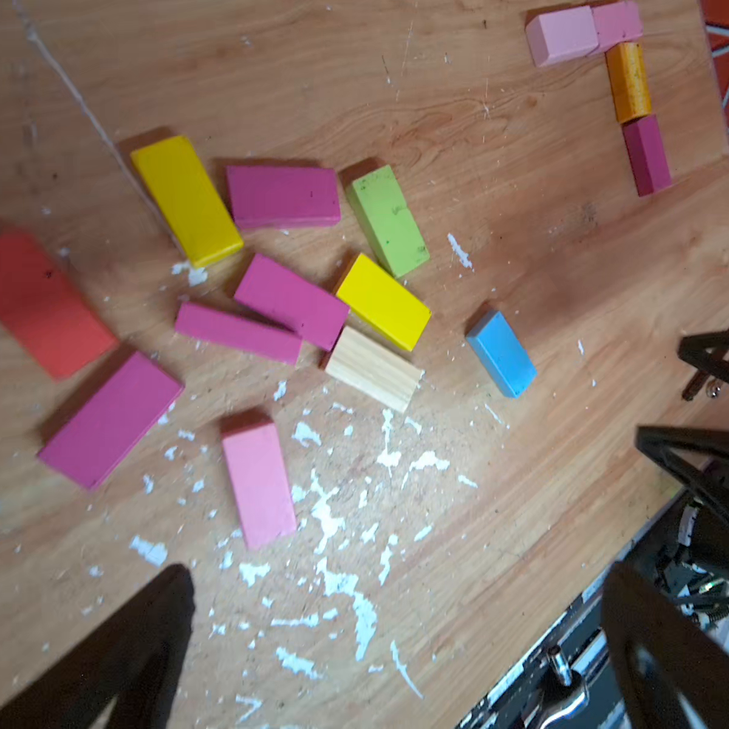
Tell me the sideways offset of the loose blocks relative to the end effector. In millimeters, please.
61 millimetres to the left

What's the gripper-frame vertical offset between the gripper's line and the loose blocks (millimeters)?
8 millimetres up

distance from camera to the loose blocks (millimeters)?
225 millimetres

